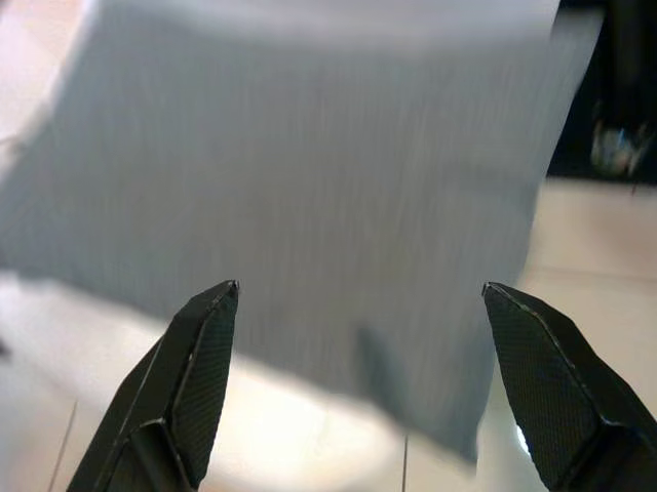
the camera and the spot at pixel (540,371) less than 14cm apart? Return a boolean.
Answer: true
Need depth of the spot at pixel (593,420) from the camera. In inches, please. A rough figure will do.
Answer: 3in
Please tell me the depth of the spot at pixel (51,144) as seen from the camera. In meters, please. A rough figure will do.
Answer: 0.34m
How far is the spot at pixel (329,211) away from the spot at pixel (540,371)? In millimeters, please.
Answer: 210mm
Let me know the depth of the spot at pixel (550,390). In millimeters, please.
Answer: 80mm
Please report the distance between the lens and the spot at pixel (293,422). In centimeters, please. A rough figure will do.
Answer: 32cm
